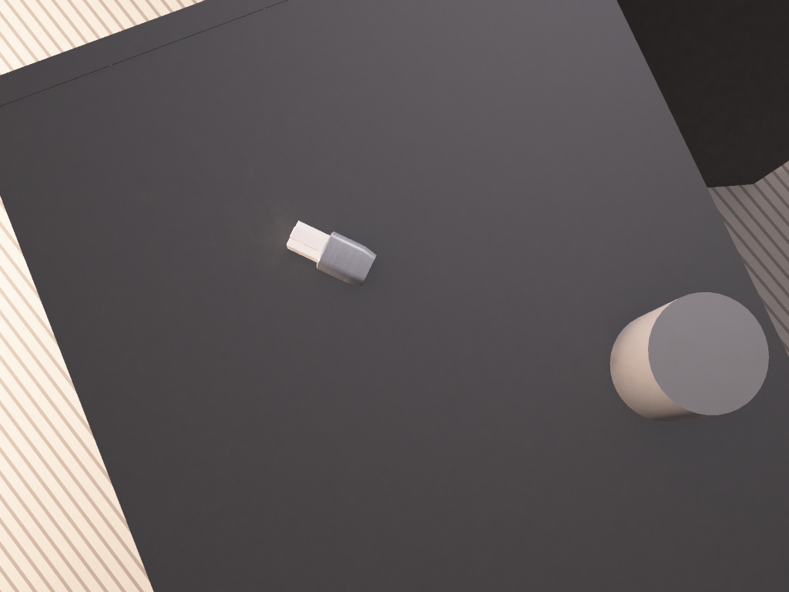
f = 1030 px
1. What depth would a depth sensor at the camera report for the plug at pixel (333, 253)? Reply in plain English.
The plug at pixel (333, 253) has a depth from the camera of 43.1cm.
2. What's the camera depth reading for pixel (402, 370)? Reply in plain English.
The picture puts pixel (402, 370) at a depth of 43.8cm.
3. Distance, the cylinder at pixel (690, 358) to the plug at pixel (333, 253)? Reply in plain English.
From the cylinder at pixel (690, 358) to the plug at pixel (333, 253) it is 14.9cm.
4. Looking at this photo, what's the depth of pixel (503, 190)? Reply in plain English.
Pixel (503, 190) lies at roughly 45.4cm from the camera.
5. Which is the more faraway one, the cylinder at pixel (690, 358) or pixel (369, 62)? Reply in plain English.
Of the cylinder at pixel (690, 358) and pixel (369, 62), the more remote from the camera is pixel (369, 62).
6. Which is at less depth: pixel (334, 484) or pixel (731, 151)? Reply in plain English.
When pixel (334, 484) and pixel (731, 151) are compared by distance to the camera, the closer is pixel (334, 484).
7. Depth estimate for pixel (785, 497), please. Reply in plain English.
The estimated depth of pixel (785, 497) from the camera is 44.0cm.
